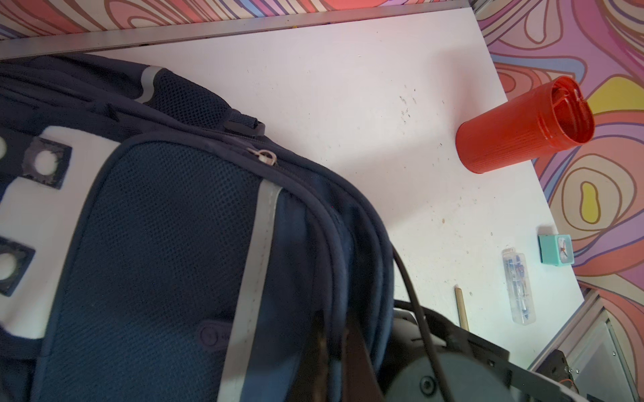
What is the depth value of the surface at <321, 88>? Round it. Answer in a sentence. Relative to the camera, the surface at <321, 88> sits at a depth of 37 cm.
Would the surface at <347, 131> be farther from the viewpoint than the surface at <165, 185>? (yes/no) Yes
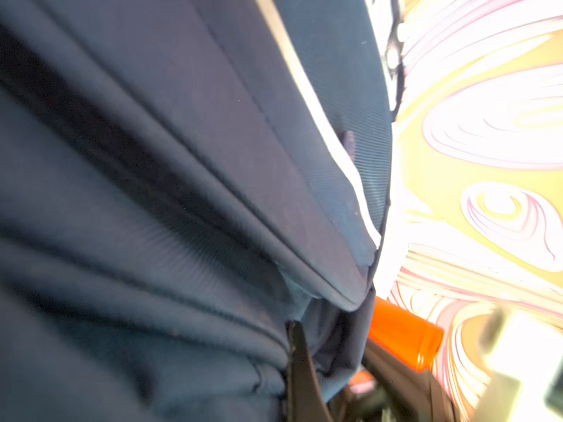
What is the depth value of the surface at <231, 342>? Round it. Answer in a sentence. Relative to the camera, the surface at <231, 342> sits at a depth of 7 cm.
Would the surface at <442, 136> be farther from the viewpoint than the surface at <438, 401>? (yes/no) Yes
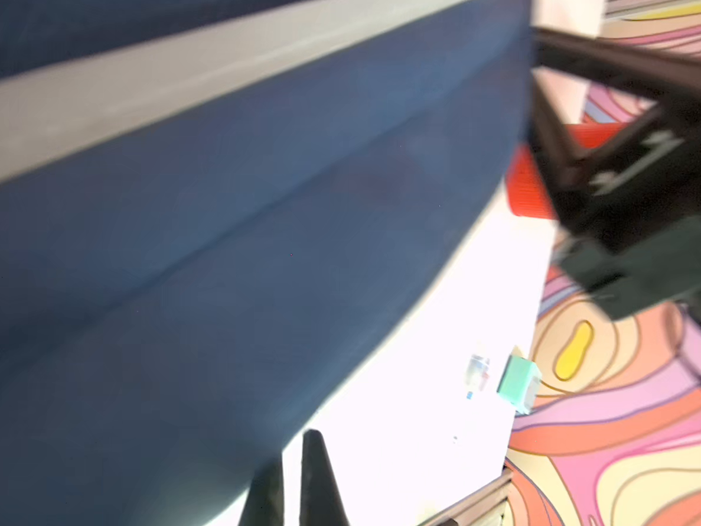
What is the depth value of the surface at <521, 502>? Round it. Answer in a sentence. Relative to the camera, the surface at <521, 502> sits at a depth of 74 cm.
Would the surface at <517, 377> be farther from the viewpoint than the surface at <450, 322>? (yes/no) Yes
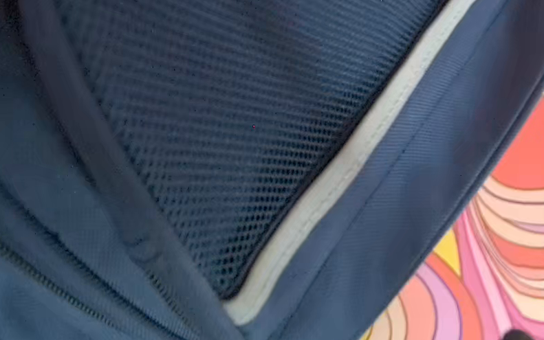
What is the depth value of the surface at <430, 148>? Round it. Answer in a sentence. Relative to the camera, the surface at <430, 148> sits at a depth of 18 cm.
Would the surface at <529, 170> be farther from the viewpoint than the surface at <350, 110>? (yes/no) Yes
